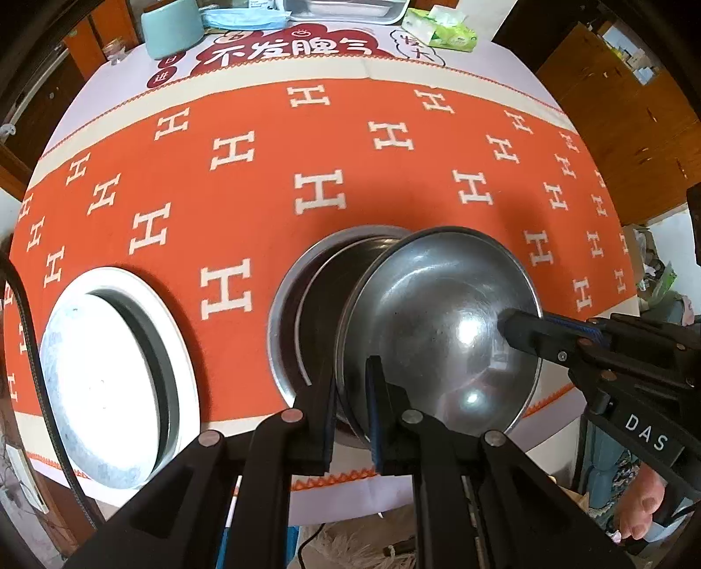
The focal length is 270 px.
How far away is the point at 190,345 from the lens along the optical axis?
0.195 m

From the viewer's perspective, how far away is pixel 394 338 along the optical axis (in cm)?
12.5

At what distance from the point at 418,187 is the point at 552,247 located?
20.2cm

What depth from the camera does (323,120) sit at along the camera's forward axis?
25.4 centimetres

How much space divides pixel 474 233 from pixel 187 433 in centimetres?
23.7

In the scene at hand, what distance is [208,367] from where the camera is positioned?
19.5cm

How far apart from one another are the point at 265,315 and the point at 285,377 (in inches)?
2.80

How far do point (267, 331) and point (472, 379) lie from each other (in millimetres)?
122

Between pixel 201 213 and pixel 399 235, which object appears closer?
pixel 399 235

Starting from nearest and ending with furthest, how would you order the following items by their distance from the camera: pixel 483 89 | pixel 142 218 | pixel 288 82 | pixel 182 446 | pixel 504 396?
pixel 504 396 → pixel 182 446 → pixel 142 218 → pixel 288 82 → pixel 483 89

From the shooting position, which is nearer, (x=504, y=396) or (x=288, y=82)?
(x=504, y=396)

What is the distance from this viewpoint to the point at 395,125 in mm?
267

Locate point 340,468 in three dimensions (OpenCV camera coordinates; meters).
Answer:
(-0.007, 0.147, 0.195)

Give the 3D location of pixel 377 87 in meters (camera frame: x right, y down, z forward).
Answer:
(0.038, -0.280, 0.279)

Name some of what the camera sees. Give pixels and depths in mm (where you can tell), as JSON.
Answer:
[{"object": "white plate", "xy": [109, 385]}, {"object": "teal cup", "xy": [173, 26]}, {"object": "green tissue pack", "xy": [446, 32]}, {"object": "steel bowl", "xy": [438, 328], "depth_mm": 130}, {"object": "orange tablecloth", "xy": [262, 174], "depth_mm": 232}]

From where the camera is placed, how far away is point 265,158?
0.772ft

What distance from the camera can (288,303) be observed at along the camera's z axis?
16.2cm

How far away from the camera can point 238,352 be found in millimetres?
201
